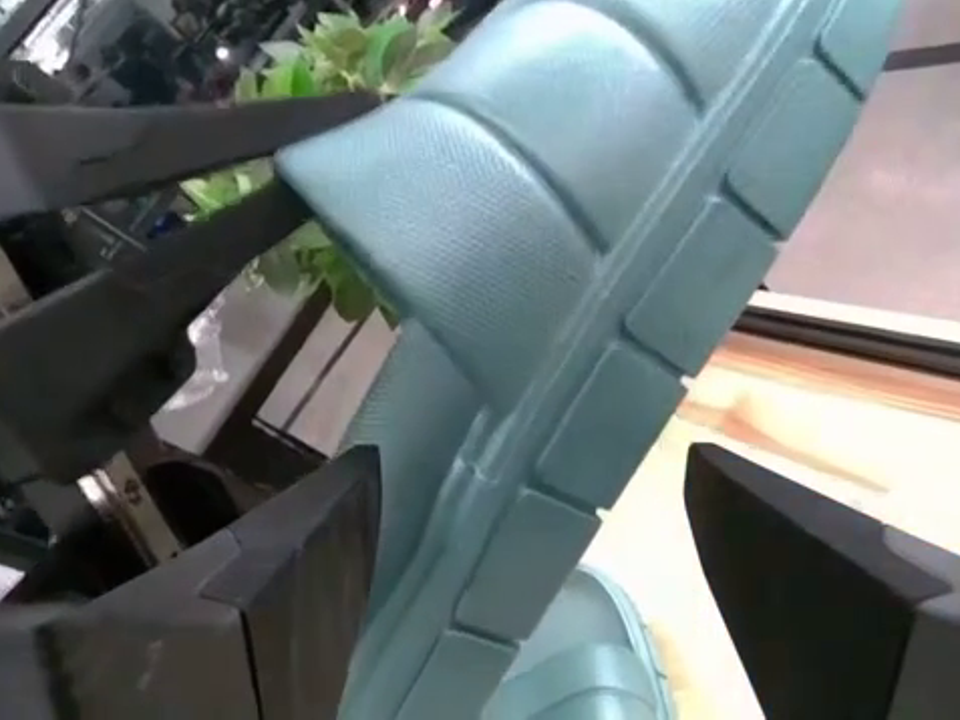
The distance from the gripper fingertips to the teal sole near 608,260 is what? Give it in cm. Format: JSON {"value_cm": 3.6}
